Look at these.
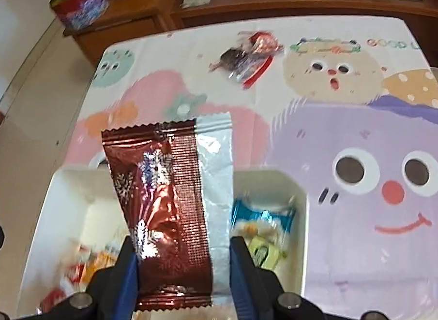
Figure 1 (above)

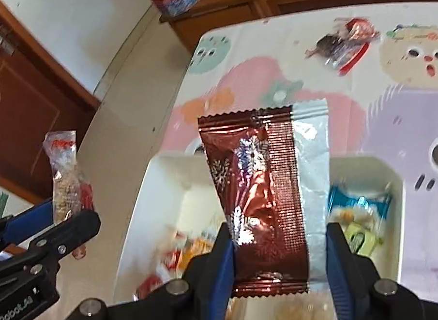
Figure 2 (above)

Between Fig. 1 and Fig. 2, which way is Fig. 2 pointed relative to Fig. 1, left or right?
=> left
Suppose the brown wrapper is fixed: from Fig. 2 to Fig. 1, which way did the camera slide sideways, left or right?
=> right
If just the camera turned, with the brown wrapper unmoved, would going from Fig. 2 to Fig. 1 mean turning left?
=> no
